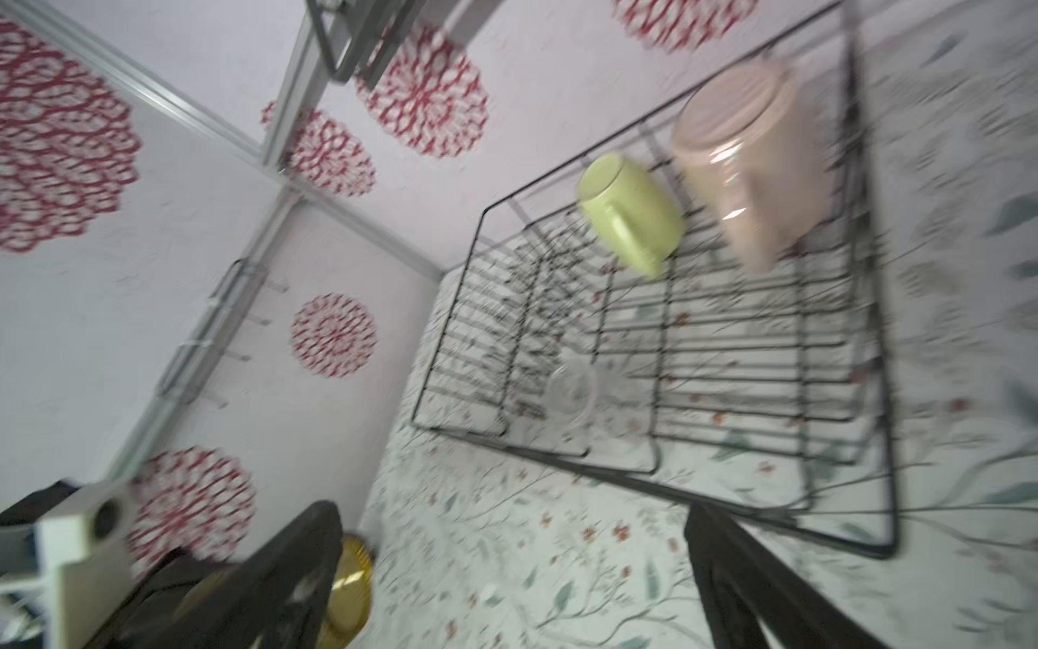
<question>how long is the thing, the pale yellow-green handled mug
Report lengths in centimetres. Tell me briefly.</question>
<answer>It measures roughly 11.9 cm.</answer>
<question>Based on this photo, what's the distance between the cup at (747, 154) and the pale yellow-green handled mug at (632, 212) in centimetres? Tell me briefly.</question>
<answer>Roughly 11.3 cm in a straight line.</answer>
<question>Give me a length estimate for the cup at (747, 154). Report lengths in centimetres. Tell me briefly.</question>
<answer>Roughly 13.4 cm.</answer>
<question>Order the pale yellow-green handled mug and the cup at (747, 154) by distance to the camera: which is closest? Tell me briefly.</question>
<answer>It's the cup.</answer>
